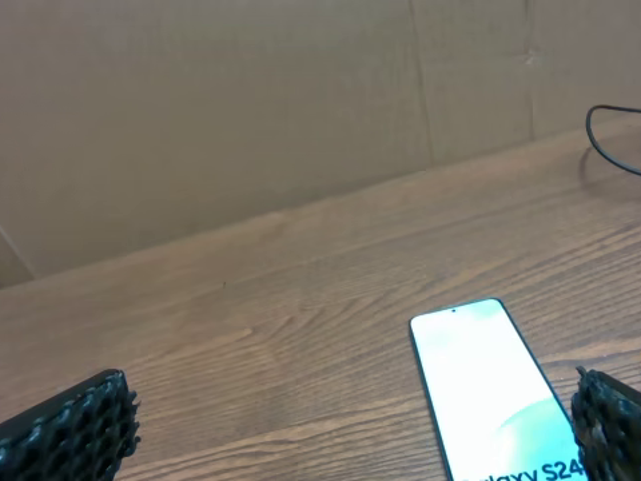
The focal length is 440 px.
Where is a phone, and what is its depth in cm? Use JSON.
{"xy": [502, 420], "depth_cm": 25.6}
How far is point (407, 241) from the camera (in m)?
0.471
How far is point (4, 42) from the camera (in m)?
0.531
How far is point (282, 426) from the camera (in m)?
0.302
